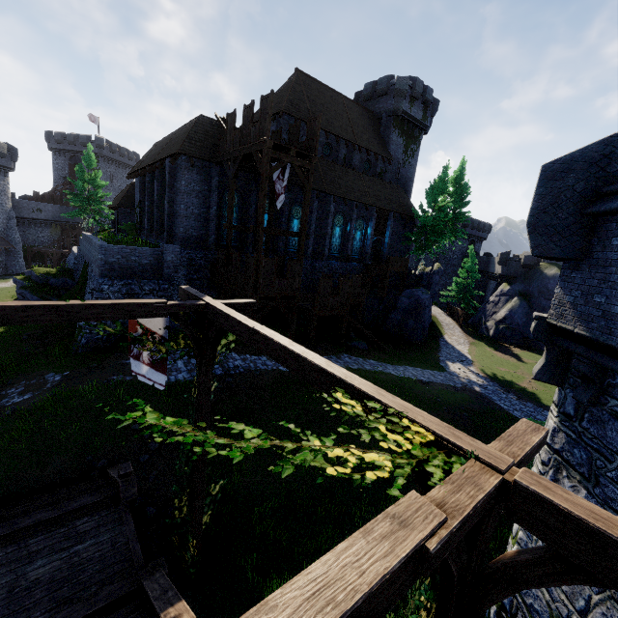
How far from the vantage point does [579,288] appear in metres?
5.75

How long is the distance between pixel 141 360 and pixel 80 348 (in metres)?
13.2

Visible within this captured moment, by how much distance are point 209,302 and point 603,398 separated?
7.74 metres

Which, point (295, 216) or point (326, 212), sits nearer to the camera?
point (295, 216)

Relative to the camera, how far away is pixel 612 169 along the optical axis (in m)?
5.38

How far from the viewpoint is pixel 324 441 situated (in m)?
2.28

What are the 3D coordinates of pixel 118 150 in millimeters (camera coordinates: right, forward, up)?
(-37899, 61406, 31567)

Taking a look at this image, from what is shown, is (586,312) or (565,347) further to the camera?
(565,347)

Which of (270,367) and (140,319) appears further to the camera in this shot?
(270,367)

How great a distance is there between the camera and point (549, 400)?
2369cm

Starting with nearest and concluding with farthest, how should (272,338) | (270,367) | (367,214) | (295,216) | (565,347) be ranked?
1. (272,338)
2. (565,347)
3. (270,367)
4. (295,216)
5. (367,214)

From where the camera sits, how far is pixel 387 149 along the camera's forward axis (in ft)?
117

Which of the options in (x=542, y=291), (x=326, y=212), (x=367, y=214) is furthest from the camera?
(x=542, y=291)

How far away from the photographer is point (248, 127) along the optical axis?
17000 mm

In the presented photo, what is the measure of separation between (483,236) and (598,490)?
67131mm

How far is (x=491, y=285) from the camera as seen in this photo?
5156 cm

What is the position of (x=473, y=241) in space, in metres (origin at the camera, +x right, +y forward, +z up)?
(33.03, 62.00, 13.47)

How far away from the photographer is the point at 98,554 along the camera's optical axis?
21.5ft

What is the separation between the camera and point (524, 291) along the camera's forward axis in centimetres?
4100

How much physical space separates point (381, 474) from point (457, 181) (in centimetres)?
4141

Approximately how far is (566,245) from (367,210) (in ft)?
85.5

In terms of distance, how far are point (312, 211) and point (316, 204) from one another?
29.2 inches

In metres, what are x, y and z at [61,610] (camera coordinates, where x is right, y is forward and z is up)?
(-4.46, 5.56, -5.43)
